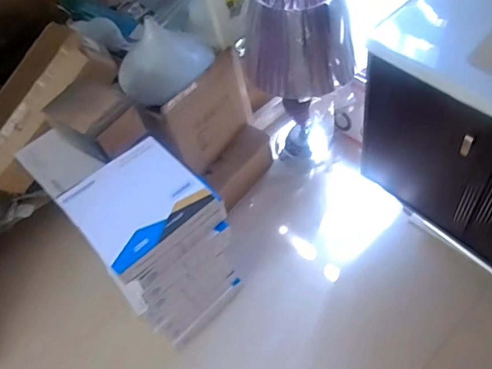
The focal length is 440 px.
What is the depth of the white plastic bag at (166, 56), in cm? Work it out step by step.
Opposite edges: (184, 32), (144, 105)
Real span: about 24.8 cm
Span in pixels = sqrt((184 - 144)^2 + (105 - 32)^2) = 83 px
Depth = focal length * real span / span in pixels = 440 * 24.8 / 83 = 131.5 cm
